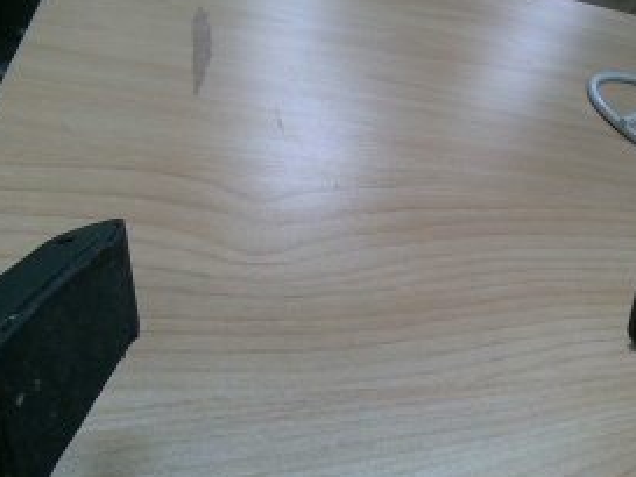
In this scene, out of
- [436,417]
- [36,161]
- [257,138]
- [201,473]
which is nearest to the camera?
[201,473]

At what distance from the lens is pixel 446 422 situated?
0.446 feet

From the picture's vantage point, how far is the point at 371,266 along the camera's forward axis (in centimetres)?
17.0

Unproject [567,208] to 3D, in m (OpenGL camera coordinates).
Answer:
(0.112, 0.014, -0.224)

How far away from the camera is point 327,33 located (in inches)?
11.54

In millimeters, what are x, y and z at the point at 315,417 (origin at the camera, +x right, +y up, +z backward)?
(-1, -46, -129)

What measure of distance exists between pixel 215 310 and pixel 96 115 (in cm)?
9.8

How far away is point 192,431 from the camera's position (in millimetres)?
120

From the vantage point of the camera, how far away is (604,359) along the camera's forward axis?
6.49 inches

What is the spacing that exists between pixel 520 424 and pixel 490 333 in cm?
3.0

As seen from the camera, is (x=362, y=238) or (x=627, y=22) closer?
(x=362, y=238)

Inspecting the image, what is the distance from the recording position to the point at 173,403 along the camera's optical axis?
124 millimetres

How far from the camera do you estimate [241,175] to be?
18.7 cm

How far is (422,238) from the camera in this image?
18.6 centimetres

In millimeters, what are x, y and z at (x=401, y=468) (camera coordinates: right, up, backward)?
(21, -57, -125)

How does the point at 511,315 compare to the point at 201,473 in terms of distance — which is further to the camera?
the point at 511,315

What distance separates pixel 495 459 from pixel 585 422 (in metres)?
0.035

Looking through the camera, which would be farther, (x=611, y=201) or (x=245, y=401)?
(x=611, y=201)

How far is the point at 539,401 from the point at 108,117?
0.178 meters

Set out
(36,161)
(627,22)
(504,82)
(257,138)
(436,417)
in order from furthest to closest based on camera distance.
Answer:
(627,22) → (504,82) → (257,138) → (36,161) → (436,417)

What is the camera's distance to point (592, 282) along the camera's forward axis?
192 millimetres

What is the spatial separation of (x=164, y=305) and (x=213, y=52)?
0.152 meters
